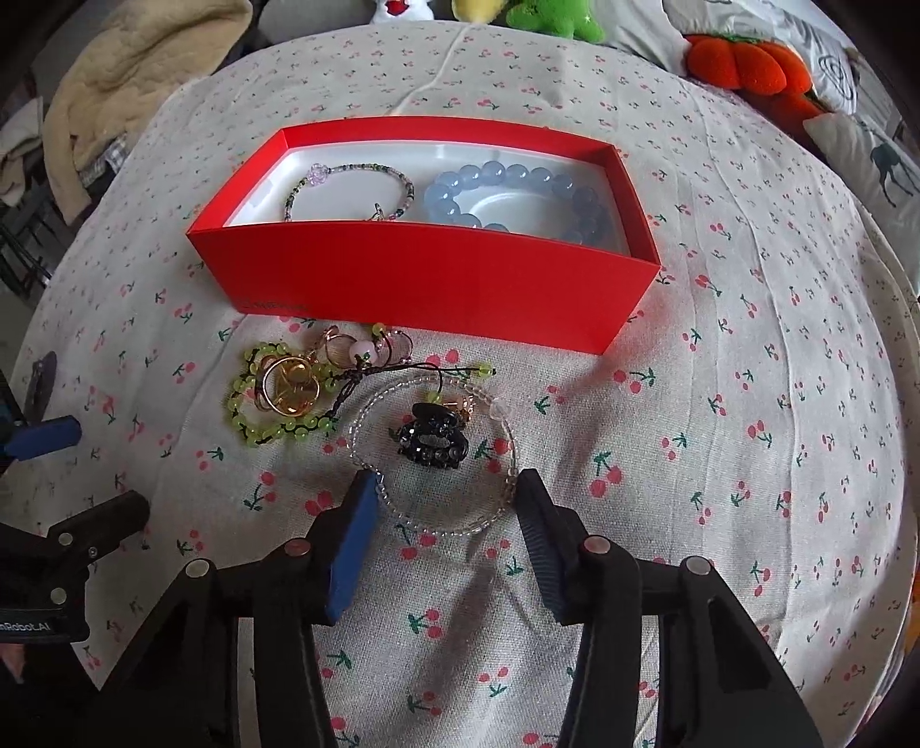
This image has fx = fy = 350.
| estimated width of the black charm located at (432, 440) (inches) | 0.9 |
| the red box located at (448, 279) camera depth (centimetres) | 11.9 |
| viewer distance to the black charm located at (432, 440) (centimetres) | 12.2 |
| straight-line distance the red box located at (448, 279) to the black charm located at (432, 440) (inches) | 2.2 |
